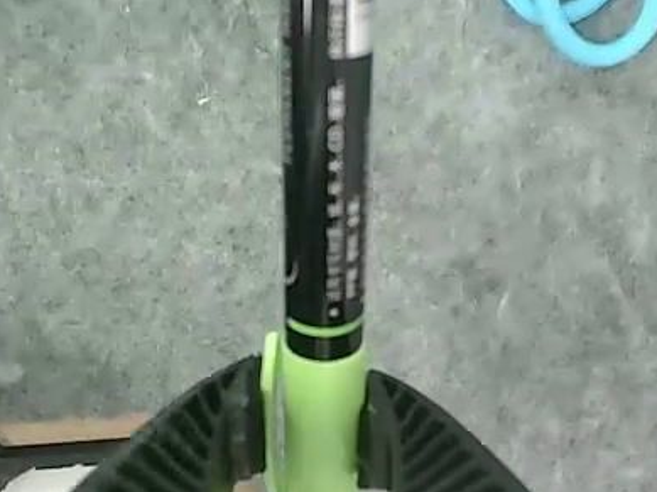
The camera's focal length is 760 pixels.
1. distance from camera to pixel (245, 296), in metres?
0.218
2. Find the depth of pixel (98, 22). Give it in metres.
0.198
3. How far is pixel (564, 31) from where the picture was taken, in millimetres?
190
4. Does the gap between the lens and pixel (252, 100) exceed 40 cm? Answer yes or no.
no
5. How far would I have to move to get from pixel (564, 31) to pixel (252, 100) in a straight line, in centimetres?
8.1
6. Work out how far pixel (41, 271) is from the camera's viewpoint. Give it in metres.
0.217
